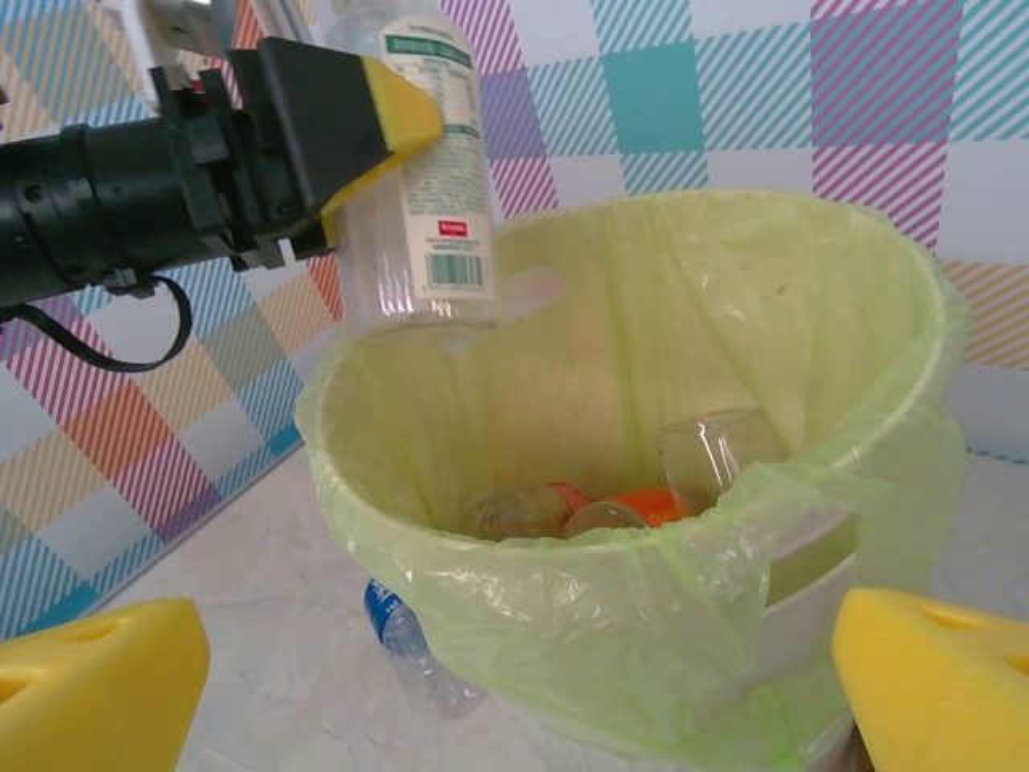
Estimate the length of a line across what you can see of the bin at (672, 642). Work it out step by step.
True size ≈ 22.5 cm
Edge pixels: (310, 464), (958, 488)
Size in pixels = √((958 - 310)² + (488 - 464)²) = 648 px
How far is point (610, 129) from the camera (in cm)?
58.0
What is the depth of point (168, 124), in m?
0.211
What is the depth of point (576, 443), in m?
0.462
